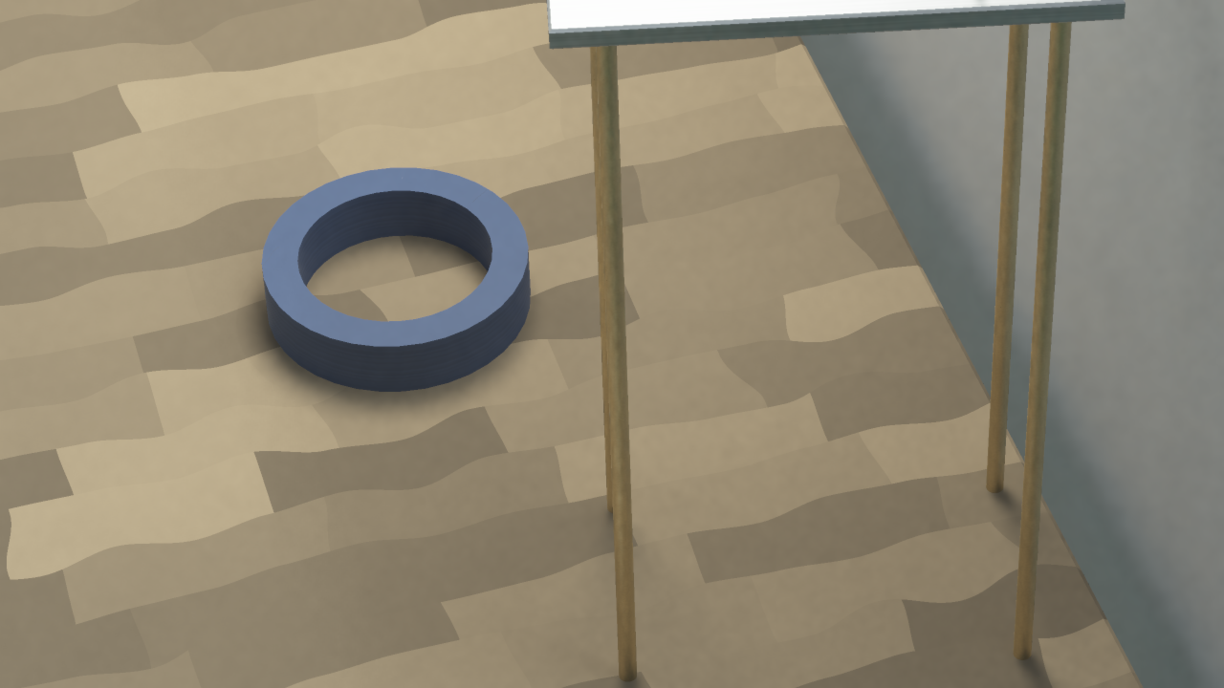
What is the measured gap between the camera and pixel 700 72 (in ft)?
5.700

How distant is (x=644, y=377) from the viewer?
5.265 ft

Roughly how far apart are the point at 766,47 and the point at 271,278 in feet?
0.843

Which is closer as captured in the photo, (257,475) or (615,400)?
(615,400)

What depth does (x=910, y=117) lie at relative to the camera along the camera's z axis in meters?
1.708

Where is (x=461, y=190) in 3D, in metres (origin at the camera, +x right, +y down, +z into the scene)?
(-0.060, -0.061, 1.650)

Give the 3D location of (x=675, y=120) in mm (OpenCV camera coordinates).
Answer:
(26, -92, 1715)

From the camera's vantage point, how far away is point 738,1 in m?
1.283

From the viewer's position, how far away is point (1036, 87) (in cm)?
153.6

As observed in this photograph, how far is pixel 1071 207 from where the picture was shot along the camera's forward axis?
1.526 meters

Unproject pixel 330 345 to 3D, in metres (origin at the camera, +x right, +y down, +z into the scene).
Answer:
(-0.108, 0.001, 1.593)

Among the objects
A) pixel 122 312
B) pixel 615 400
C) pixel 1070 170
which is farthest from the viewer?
pixel 122 312

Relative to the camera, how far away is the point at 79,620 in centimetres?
152.0

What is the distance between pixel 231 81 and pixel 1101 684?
1.573ft

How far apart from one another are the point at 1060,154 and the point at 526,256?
13.44 inches

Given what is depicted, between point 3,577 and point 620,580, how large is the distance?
0.241m

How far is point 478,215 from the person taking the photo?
1639 millimetres

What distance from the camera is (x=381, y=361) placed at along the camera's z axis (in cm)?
159.2

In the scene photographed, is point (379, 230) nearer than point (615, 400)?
No

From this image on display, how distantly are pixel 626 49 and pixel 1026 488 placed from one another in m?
0.384

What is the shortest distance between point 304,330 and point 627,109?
0.198 m

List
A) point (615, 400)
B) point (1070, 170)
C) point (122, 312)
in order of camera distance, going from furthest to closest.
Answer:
point (122, 312) > point (1070, 170) > point (615, 400)
